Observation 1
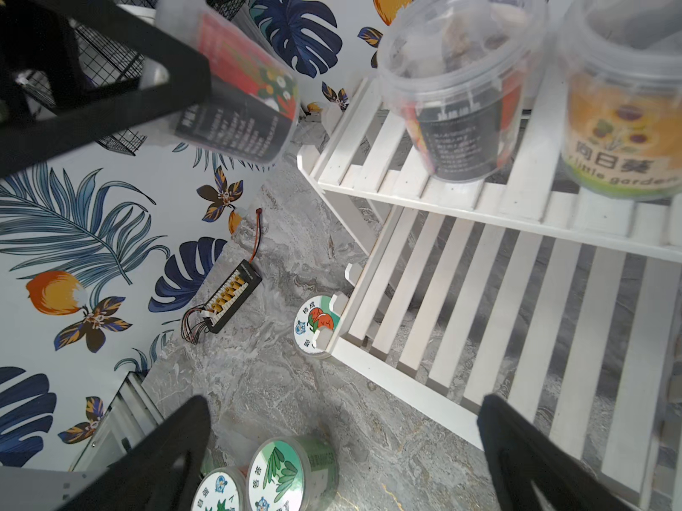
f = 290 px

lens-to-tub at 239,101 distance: 14cm.
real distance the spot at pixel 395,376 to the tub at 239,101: 24cm.
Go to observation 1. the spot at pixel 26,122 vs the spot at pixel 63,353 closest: The spot at pixel 26,122.
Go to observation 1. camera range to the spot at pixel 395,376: 27cm.
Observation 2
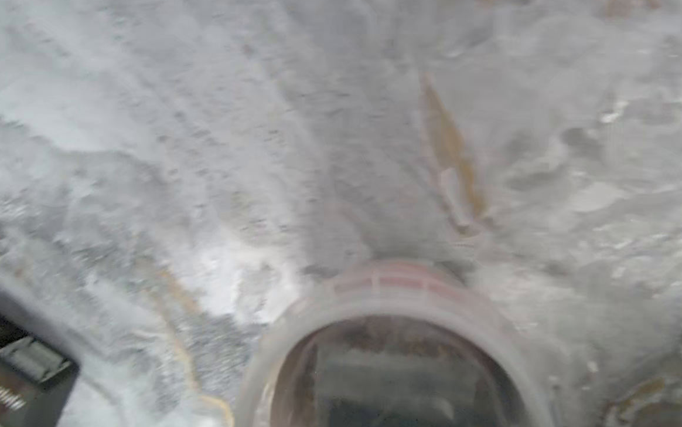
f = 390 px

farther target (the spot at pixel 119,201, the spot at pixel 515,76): The spot at pixel 119,201.
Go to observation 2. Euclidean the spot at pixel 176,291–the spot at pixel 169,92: 7cm.
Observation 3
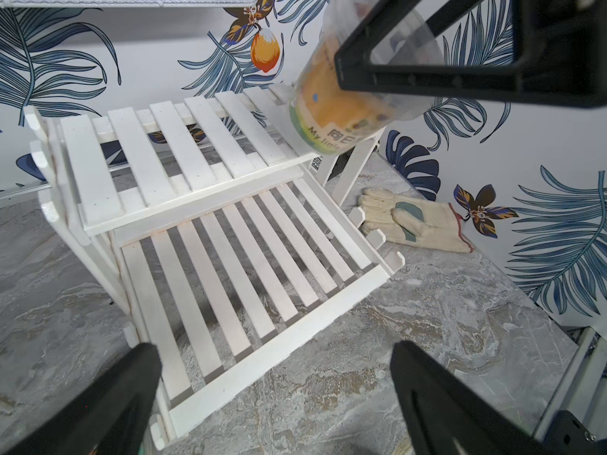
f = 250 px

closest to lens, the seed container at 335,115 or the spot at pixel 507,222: The seed container at 335,115.
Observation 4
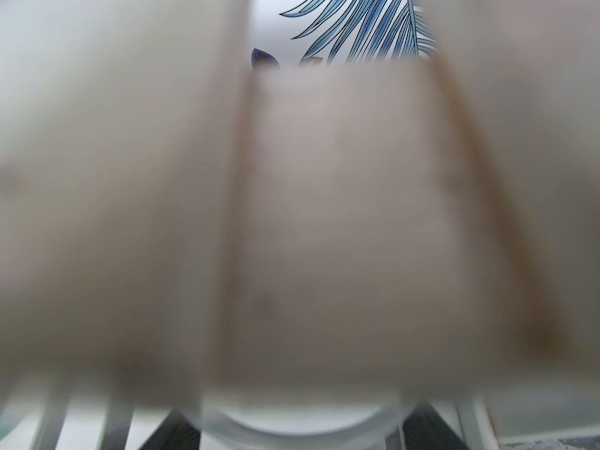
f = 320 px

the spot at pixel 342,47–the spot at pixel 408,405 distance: 38cm.
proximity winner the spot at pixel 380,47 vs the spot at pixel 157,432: The spot at pixel 157,432.
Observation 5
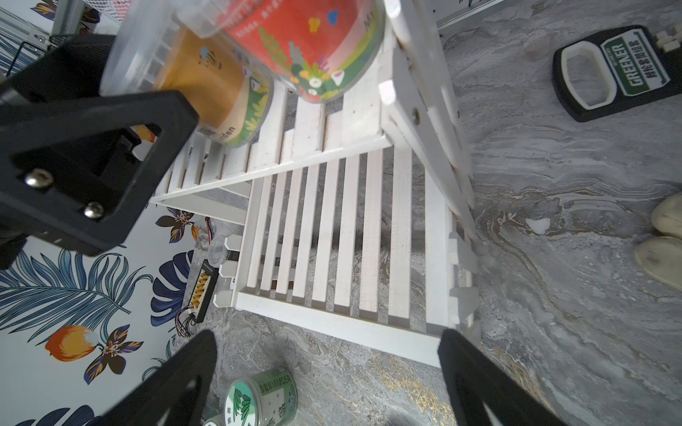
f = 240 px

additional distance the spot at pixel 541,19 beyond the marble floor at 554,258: 6cm.
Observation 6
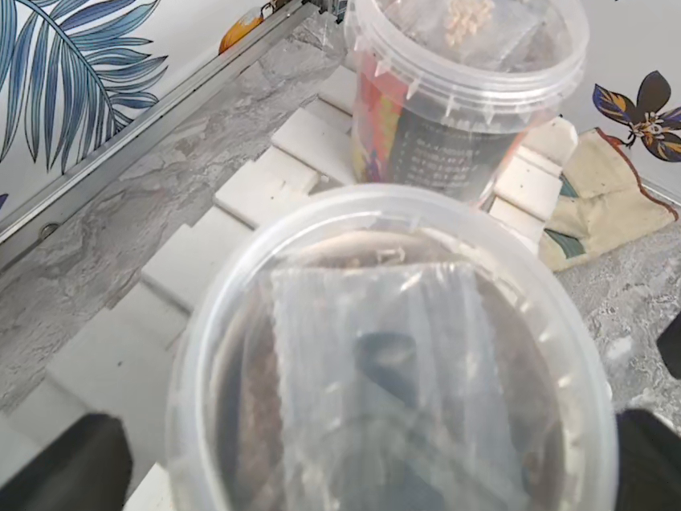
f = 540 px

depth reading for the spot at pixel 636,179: 58cm.
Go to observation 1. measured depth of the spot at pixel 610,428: 21cm.
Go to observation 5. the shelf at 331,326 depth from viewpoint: 24cm.
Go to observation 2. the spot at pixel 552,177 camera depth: 13cm.
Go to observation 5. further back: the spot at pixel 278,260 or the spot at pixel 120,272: The spot at pixel 120,272.
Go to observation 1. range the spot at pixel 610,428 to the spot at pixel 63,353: 80cm.
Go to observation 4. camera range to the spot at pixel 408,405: 10cm.
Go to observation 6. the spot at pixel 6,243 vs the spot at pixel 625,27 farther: The spot at pixel 625,27.
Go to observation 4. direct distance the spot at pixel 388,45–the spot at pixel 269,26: 14cm.
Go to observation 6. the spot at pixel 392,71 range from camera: 13cm.
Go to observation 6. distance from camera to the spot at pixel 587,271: 53cm.
